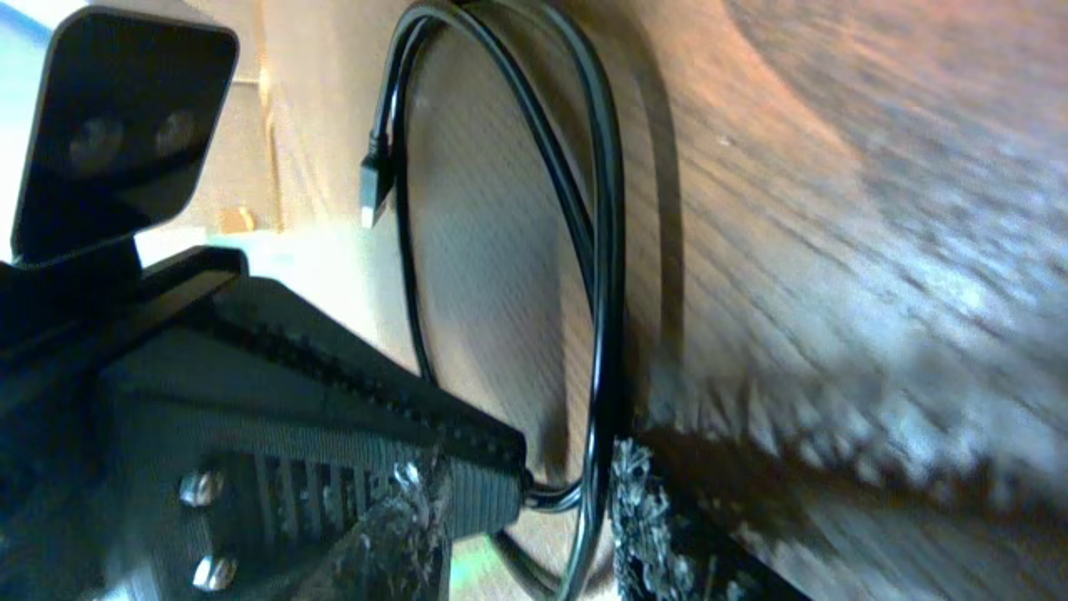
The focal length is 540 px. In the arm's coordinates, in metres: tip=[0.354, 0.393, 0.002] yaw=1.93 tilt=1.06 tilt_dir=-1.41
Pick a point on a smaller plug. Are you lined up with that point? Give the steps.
Smaller plug: pixel (376, 167)
Spot straight below the gripper: (571, 482)
Offset right in the picture ≈ -0.114 m
Offset up in the picture ≈ 0.054 m
Picture right, in the arm's axes = (cos(yaw), sin(yaw)) = (cos(1.93), sin(1.93)) = (-0.352, 0.936)
Picture up, in the arm's axes = (-sin(yaw), cos(yaw)) = (-0.936, -0.352)
Move = offset right * picture right + offset up * picture up = -0.114 * (-0.352, 0.936) + 0.054 * (-0.936, -0.352) = (-0.010, -0.126) m
Goal = tip + move = (0.354, 0.393) + (-0.010, -0.126) = (0.344, 0.267) m
Distance to move = sqrt((-0.010)^2 + (-0.126)^2) = 0.126 m
Lined up (within 0.02 m)? 0.126 >= 0.02, so no
